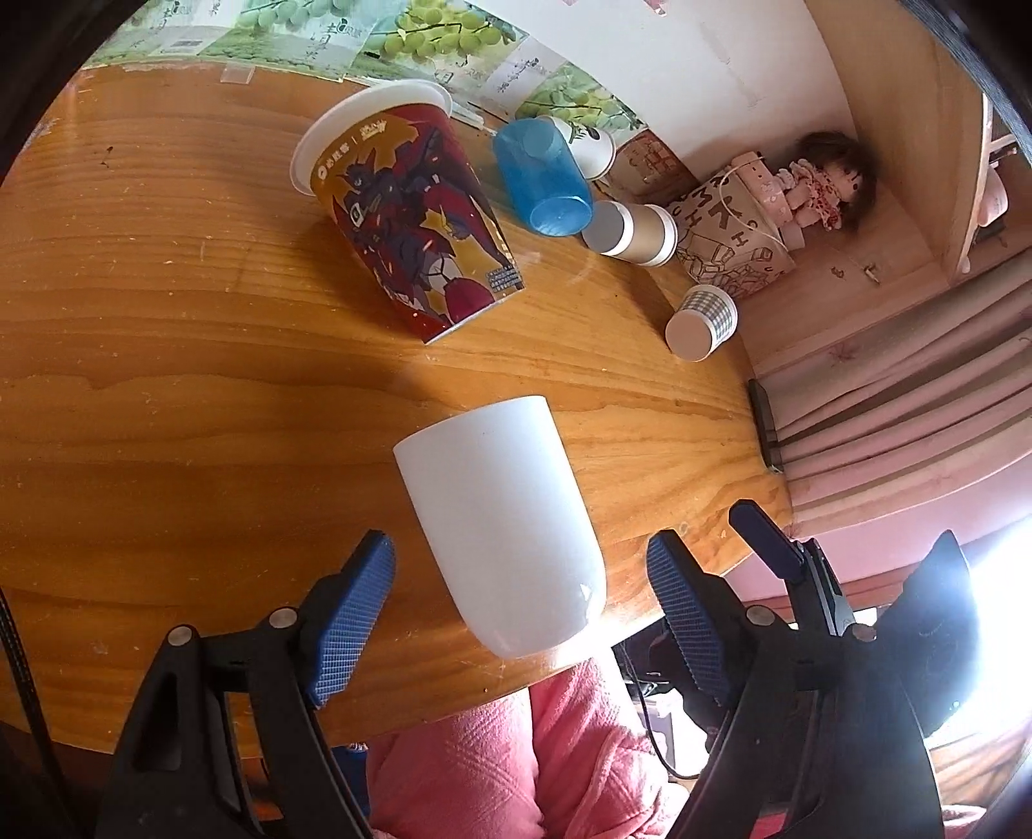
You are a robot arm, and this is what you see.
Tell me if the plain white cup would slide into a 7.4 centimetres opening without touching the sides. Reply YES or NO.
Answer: YES.
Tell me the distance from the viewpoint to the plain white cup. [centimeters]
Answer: The plain white cup has a depth from the camera of 12.6 centimetres.
